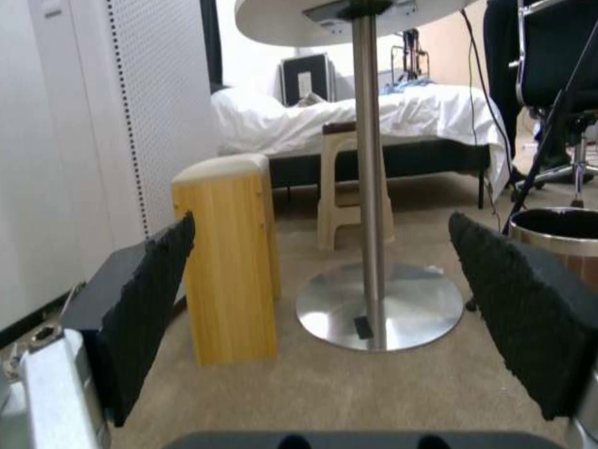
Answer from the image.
- Report the depth value at the point at (40, 48). Give it in inches. Digits only.
= 37.0
- Is it the case that the point at (254, 339) is closer to the camera than the point at (299, 400)?
= no
- please estimate depth for the point at (445, 188)
Give it in inches. Digits only.
= 93.7
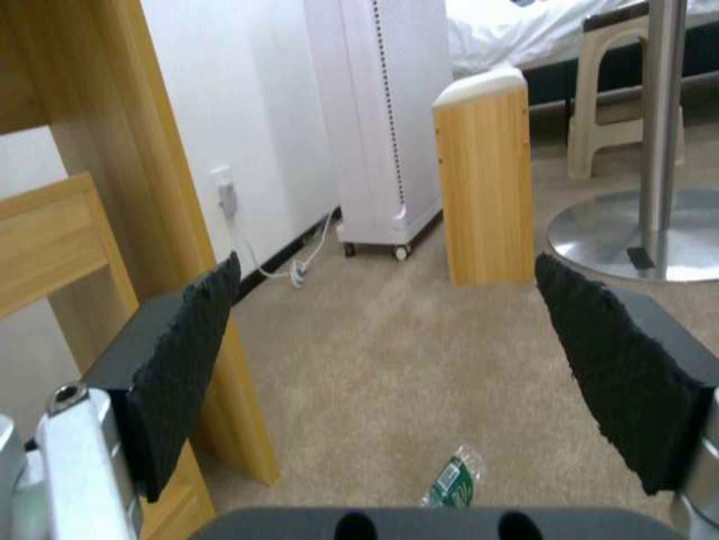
- Report the depth value at the point at (181, 100). Give it in inches. Digits only.
= 48.1
- Is it the case that the point at (311, 250) is closer to the camera than the point at (341, 328)?
= no
- please estimate depth for the point at (127, 25)
Give it in inches. Digits only.
= 18.5
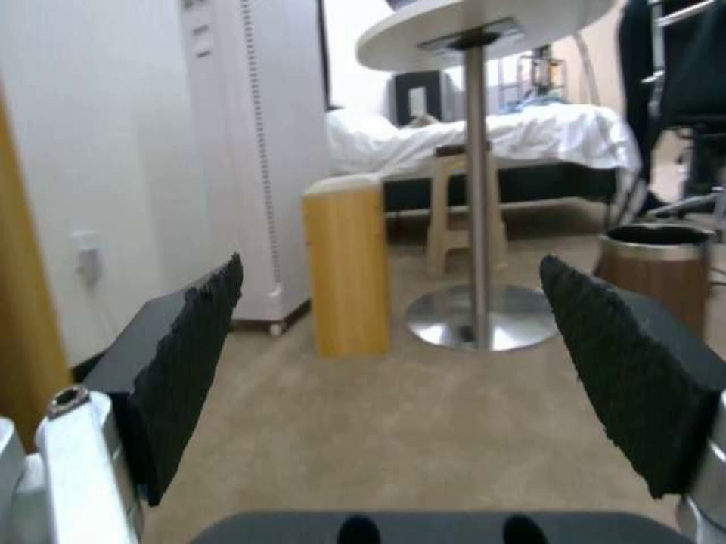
- Report the depth value at the point at (367, 378). Give it in inches. Digits only.
= 41.0
- Is it the case that the point at (153, 32) is closer to the camera than the point at (262, 458)?
= no
- please estimate depth for the point at (106, 38)
Give it in inches. Digits only.
= 53.3
